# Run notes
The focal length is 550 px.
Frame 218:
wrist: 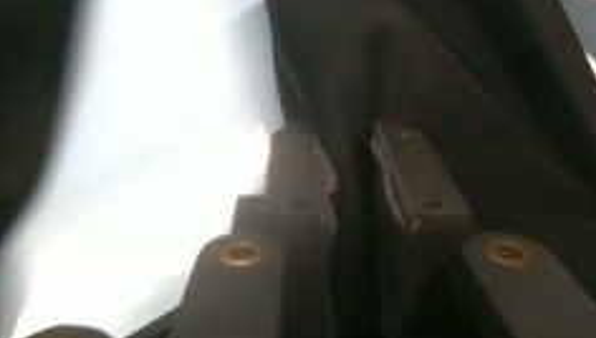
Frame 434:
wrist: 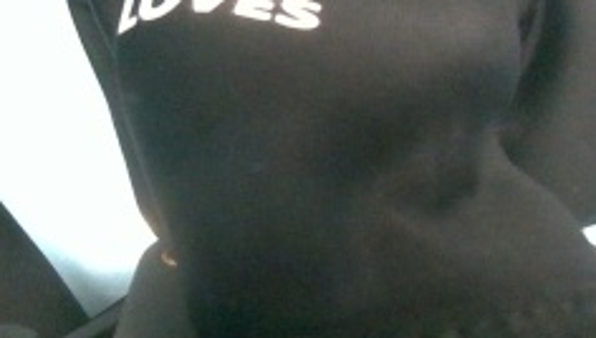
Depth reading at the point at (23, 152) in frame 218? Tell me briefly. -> Its depth is about 0.104 m.
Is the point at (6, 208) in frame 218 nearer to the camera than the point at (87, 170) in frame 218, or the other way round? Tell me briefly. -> Should be the point at (6, 208) in frame 218.
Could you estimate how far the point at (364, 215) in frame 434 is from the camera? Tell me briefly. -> Approximately 0.063 m.
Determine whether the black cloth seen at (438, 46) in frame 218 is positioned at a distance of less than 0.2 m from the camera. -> Yes.
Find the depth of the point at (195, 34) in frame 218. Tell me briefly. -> Close to 0.127 m.
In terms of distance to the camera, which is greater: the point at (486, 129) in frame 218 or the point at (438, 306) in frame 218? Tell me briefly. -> The point at (486, 129) in frame 218 is more distant.
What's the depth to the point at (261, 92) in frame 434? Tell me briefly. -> It's roughly 0.061 m from the lens.
